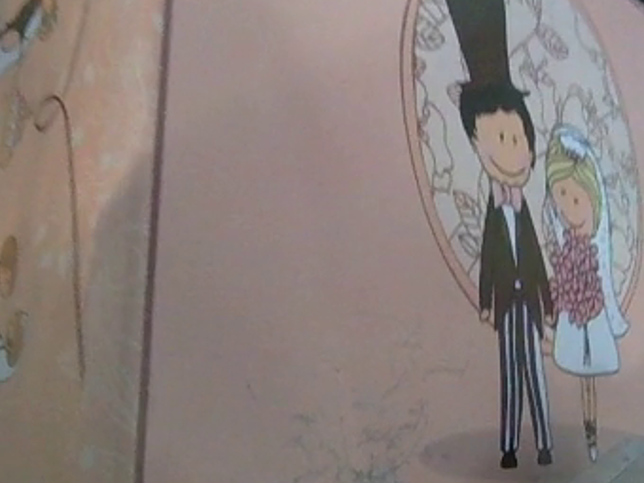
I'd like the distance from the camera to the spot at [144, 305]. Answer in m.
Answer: about 0.110 m
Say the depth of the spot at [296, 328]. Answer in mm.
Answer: about 129 mm
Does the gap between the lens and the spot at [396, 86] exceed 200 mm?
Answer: nope
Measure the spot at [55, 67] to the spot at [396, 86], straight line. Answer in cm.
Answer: about 7.0 cm
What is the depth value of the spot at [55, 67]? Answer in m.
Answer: about 0.151 m
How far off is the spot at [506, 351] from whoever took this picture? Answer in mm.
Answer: about 171 mm
